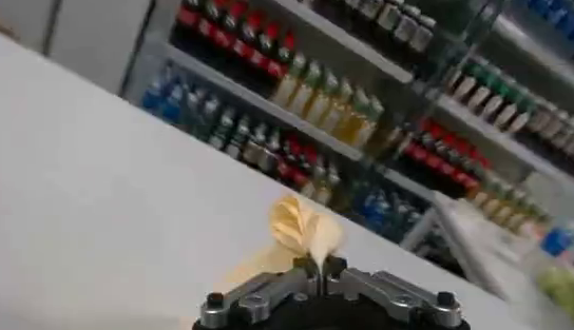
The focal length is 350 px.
* **pixel (52,325) depth from viewpoint:** 27.4 centimeters
* **dist pixel (490,19) to pixel (102,110):** 116.8 centimeters
* **Distance (pixel (299,112), pixel (125,58)):** 111.6 centimeters
* **distance camera to pixel (540,78):** 154.0 centimeters
* **camera range to pixel (102,110):** 55.6 centimeters
* **pixel (490,19) camera range:** 111.6 centimeters
